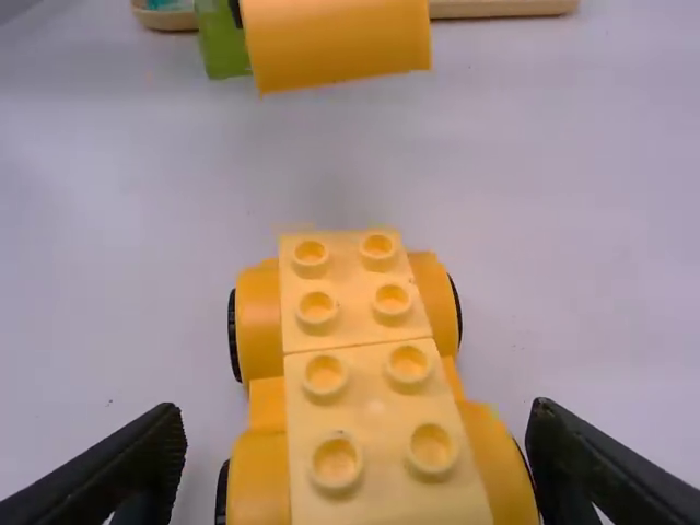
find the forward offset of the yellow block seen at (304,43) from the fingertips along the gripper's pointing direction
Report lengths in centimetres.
1.5 cm.
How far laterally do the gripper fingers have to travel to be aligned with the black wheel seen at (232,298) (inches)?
About 1.3 in left.
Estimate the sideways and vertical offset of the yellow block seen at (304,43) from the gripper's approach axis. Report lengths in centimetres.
Move 0.9 cm left and 7.6 cm up.
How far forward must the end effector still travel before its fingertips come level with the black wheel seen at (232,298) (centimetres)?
3.0 cm in the pointing direction.
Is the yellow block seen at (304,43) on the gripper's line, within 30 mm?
no
